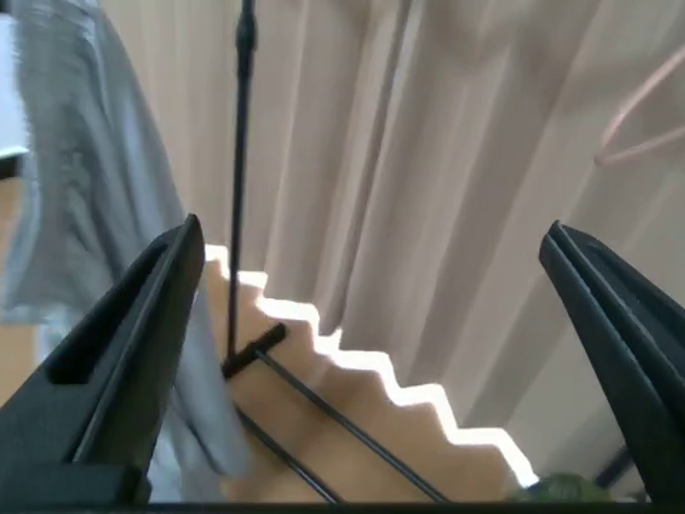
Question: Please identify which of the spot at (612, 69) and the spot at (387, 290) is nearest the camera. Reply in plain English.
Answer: The spot at (612, 69) is closer.

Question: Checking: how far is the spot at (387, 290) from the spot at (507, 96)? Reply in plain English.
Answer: 49.3 centimeters or so.

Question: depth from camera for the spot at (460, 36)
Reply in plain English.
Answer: About 71.6 centimeters.

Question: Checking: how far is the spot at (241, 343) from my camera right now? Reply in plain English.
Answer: Depth: 117.9 centimeters.

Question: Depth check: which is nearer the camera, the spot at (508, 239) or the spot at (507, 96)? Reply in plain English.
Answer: The spot at (507, 96), I think.

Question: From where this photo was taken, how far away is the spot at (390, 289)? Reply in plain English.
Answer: The spot at (390, 289) sits about 105.6 centimeters away.

